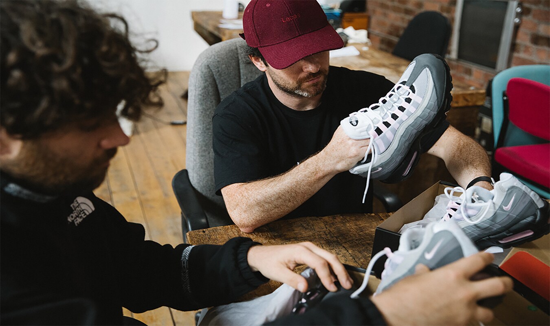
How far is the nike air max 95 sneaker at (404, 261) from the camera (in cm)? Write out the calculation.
Edge pixels: (351, 295), (475, 245)
Physical size across the line of sight ~ 17.4 cm
Size in the image = sqrt((475 - 351)**2 + (295 - 245)**2) = 134 px
Focal length ~ 470 px
Depth = focal length * physical size / size in the image = 470 * 17.4 / 134 = 61.0 cm
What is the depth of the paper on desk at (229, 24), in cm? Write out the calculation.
Edge pixels: (218, 24), (242, 25)
Physical size across the line of sight ~ 16.0 cm
Size in the image = sqrt((242 - 218)**2 + (25 - 24)**2) = 24 px
Depth = focal length * physical size / size in the image = 470 * 16.0 / 24 = 313.3 cm
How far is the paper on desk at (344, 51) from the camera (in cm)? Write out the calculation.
Edge pixels: (329, 54), (359, 51)
Physical size across the line of sight ~ 16.4 cm
Size in the image = sqrt((359 - 329)**2 + (54 - 51)**2) = 30 px
Depth = focal length * physical size / size in the image = 470 * 16.4 / 30 = 256.9 cm
